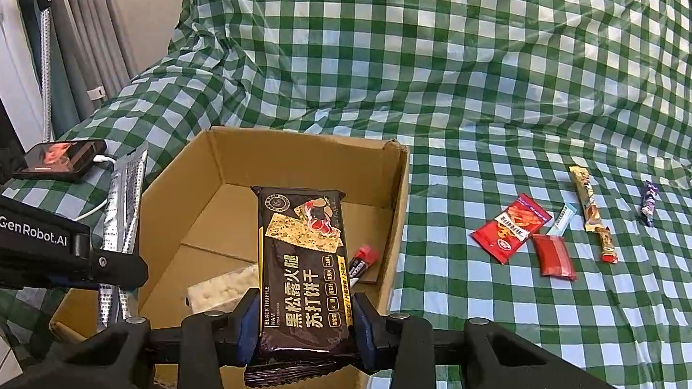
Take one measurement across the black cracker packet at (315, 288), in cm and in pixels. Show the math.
Actual size ~ 3.6 cm
Endpoints: (260, 286), (349, 290)
Size in the image = sqrt((349 - 260)**2 + (290 - 286)**2) = 89 px
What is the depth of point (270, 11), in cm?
63.8
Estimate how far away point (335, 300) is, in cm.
14.0
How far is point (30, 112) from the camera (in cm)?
86.6
